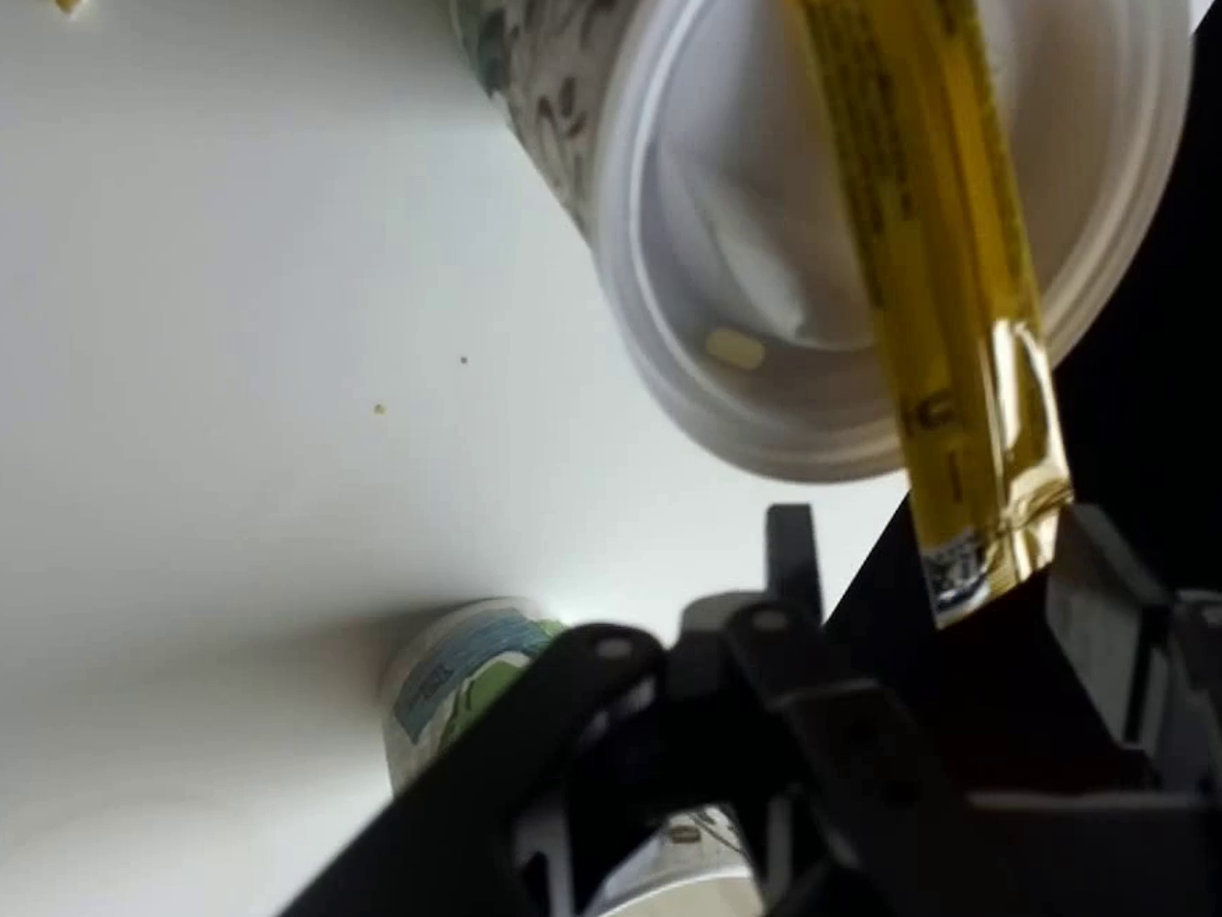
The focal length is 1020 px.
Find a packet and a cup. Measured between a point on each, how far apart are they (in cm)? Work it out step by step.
Packet: pixel (928, 233), depth ~ 13.9 cm
Cup: pixel (740, 406), depth ~ 14.3 cm
Difference in the image plane ~ 3.5 cm
Depth difference = 14.3 - 13.9 = 0.4 cm
Distance = sqrt(difference in the image plane**2 + depth difference**2) = sqrt(3.5**2 + 0.4**2) = 3.5 cm
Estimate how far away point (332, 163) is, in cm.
21.1
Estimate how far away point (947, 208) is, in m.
0.138
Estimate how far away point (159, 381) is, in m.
0.216
